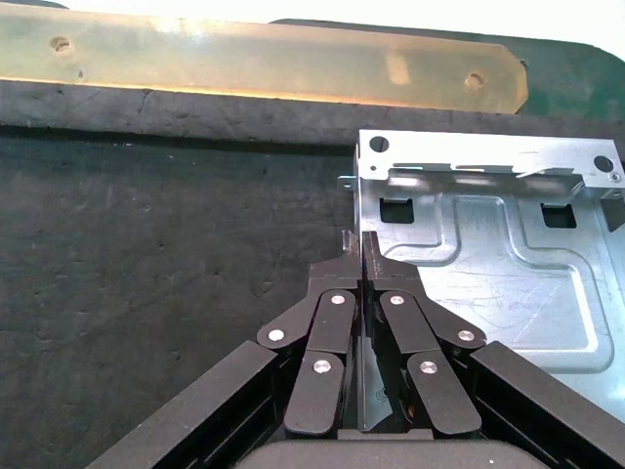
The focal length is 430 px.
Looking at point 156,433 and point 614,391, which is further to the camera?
point 614,391

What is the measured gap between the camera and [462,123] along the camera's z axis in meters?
0.20

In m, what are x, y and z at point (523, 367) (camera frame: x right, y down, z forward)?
(0.044, 0.028, 0.087)

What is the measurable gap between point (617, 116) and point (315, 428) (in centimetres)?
23.9

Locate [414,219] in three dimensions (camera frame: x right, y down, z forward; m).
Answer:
(0.043, -0.006, 0.179)

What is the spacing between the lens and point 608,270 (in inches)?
6.79

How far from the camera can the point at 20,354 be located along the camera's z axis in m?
0.16

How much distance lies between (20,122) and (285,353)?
15.9 cm

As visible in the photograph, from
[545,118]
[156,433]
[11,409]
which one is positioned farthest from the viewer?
[545,118]

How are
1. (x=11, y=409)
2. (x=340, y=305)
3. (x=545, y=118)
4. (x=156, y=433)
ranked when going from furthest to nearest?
(x=545, y=118) → (x=11, y=409) → (x=340, y=305) → (x=156, y=433)

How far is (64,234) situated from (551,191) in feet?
0.67

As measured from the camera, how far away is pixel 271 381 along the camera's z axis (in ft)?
0.31

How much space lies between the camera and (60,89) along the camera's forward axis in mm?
185

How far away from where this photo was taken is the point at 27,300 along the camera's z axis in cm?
16.4

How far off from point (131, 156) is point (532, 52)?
0.692 feet

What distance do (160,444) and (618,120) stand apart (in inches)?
10.14

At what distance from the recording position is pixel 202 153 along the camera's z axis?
0.19 metres

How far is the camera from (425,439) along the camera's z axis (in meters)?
0.07

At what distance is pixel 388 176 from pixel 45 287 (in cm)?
14.1

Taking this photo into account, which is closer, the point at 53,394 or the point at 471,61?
the point at 53,394

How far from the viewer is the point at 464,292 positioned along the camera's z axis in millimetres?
169

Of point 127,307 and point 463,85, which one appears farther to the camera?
point 463,85

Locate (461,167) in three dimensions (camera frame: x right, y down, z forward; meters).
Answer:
(0.062, -0.028, 0.173)
